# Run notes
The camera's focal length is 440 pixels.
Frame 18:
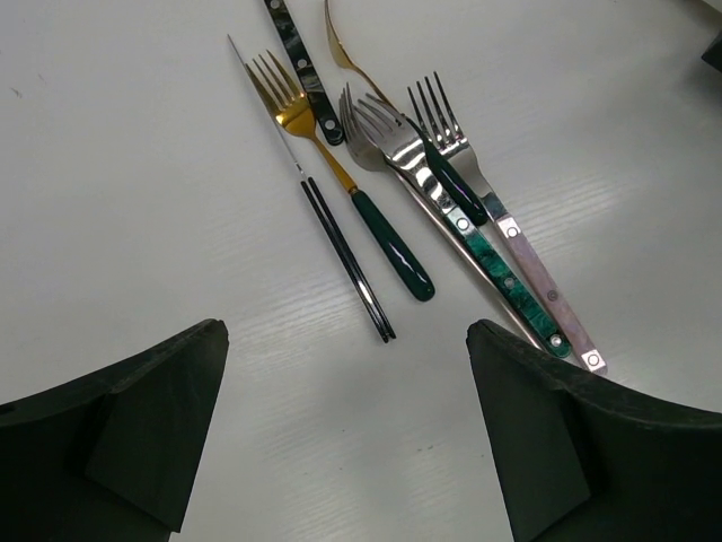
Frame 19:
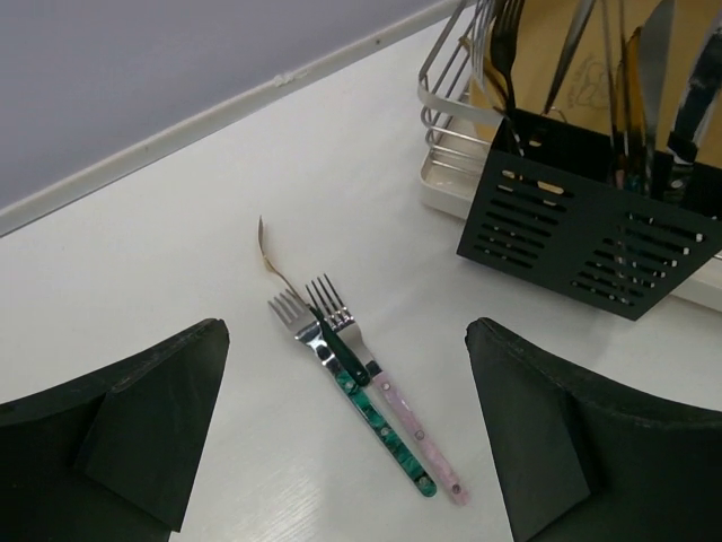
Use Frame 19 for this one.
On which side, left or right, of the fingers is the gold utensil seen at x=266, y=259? left
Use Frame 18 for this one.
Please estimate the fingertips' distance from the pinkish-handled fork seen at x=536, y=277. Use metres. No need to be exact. 0.17
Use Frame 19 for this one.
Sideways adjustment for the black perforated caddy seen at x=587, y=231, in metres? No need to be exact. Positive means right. +0.16
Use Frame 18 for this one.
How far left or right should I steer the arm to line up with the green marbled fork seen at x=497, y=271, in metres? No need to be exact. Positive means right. +0.09
